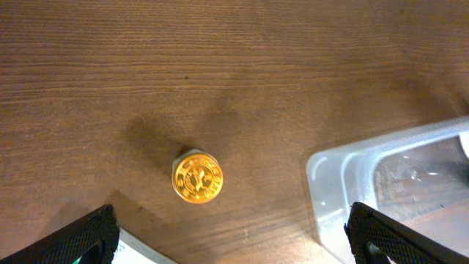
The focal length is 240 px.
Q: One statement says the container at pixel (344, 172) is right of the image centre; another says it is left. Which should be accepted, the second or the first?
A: the first
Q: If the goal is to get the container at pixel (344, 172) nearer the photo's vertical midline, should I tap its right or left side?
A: right
